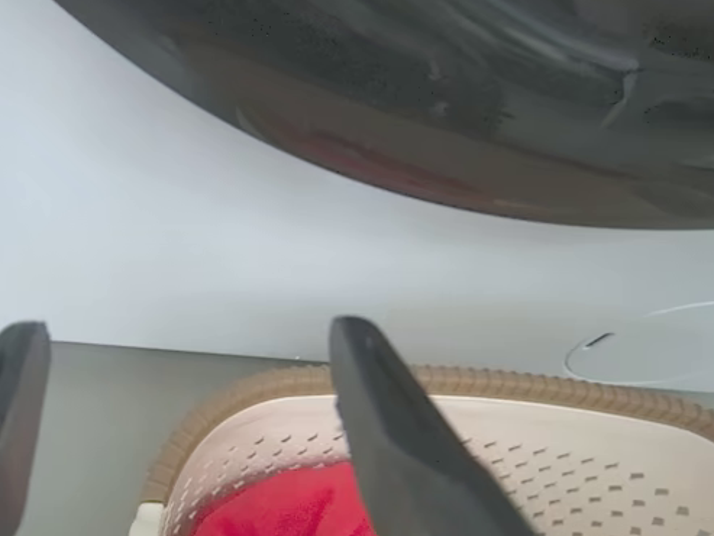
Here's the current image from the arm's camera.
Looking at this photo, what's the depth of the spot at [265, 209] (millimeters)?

roughly 283 mm

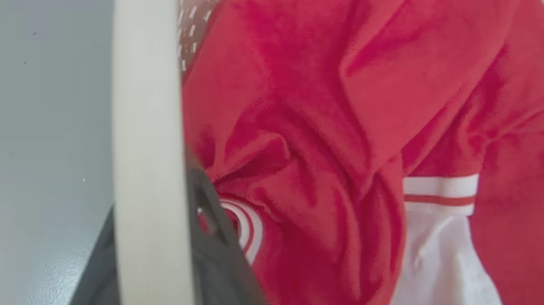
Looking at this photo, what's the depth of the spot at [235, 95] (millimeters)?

roughly 159 mm

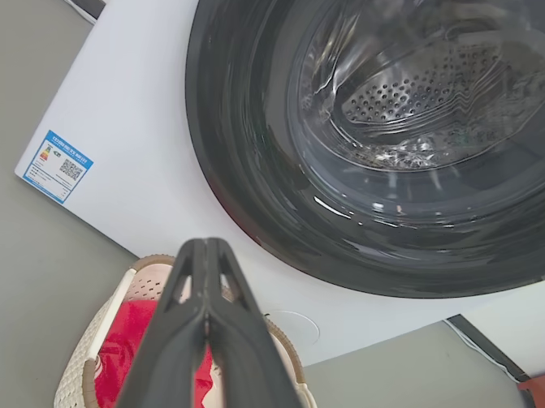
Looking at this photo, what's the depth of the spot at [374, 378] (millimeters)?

roughly 911 mm

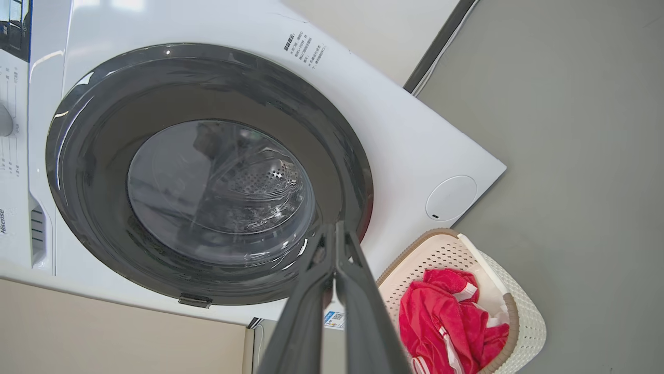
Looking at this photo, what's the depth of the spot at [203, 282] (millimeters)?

roughly 506 mm

